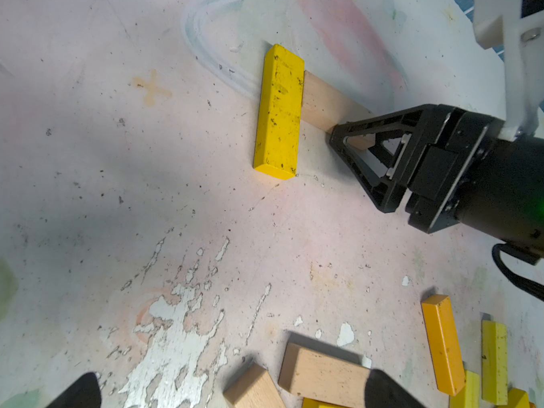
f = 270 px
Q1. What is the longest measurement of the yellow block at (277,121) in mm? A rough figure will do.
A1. The overall length of the yellow block at (277,121) works out to 96 mm.

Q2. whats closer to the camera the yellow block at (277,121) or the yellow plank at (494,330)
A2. Comparing the yellow block at (277,121) and the yellow plank at (494,330), the smaller distance from the camera belongs to the yellow block.

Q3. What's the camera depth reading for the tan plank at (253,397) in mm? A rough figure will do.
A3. The distance from the camera to the tan plank at (253,397) is 170 mm.

